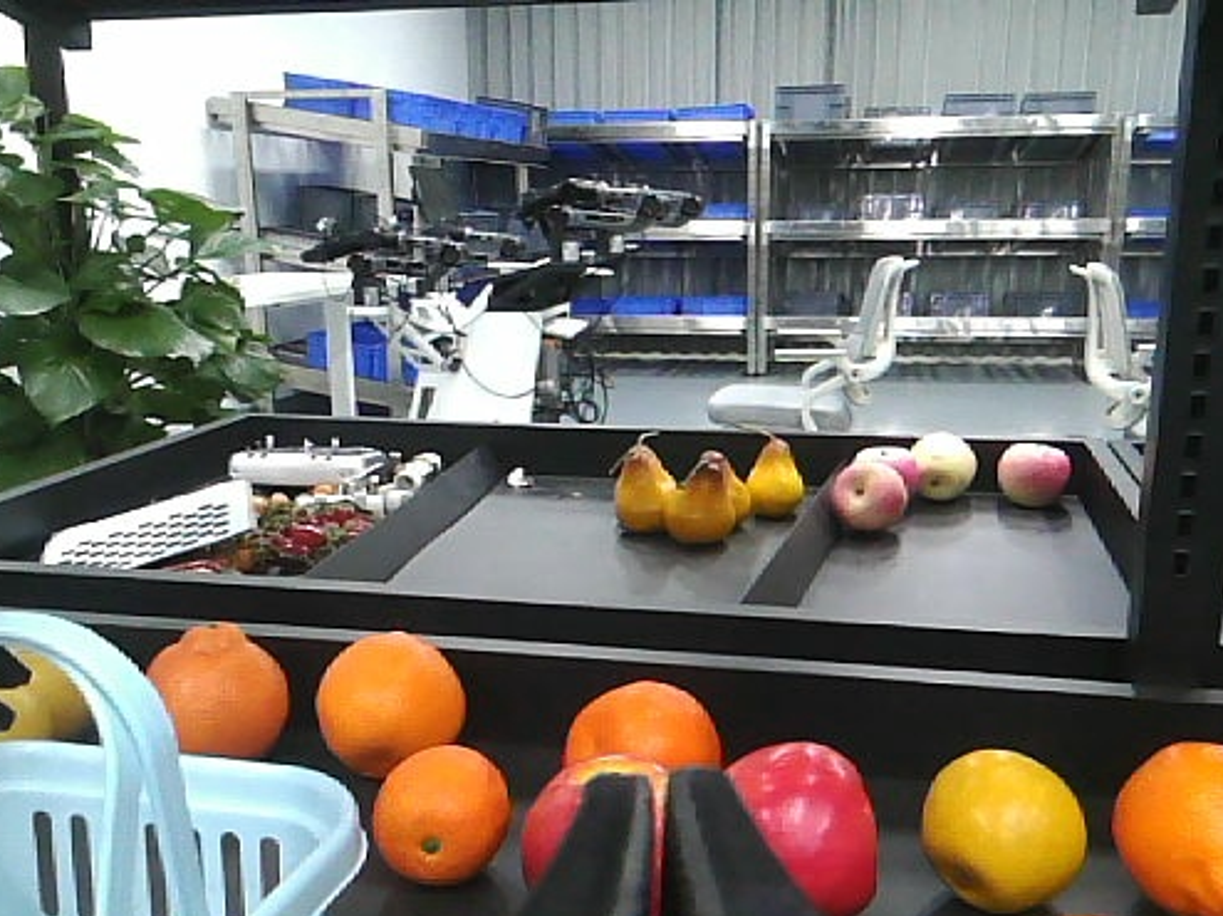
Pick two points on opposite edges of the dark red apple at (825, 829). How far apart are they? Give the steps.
Physical size ≈ 8.7 cm
Edges: (777, 746), (868, 902)
Apparent size = √((868 − 777)² + (902 − 746)²) = 181 px
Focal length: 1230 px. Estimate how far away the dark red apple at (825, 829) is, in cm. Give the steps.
Depth = focal length × physical size ÷ apparent size = 1230 × 8.7 ÷ 181 = 59.1 cm
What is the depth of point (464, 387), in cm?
336.4
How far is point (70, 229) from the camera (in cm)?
236.4
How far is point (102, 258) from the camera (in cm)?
233.3
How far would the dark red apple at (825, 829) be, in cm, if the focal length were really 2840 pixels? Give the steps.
Depth = focal length × physical size ÷ apparent size = 2840 × 8.7 ÷ 181 = 136.5 cm
